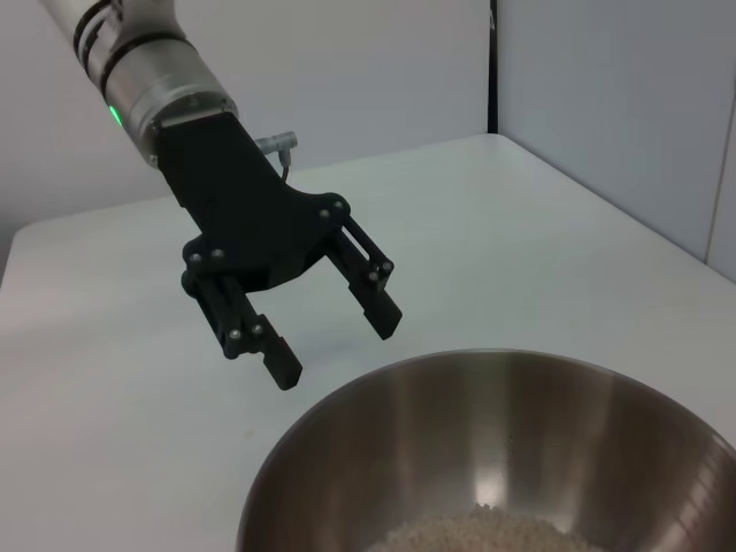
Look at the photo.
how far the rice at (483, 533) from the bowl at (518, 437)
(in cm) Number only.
5.5
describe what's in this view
A silver robot arm with a black two-finger gripper hangs over a white surface, next to a shiny metal bowl with pale grainy stuff in it.
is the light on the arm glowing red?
No, the light on the arm is glowing green.
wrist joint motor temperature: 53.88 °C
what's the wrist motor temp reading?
53.88 °C
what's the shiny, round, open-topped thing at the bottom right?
It's a metal bowl.
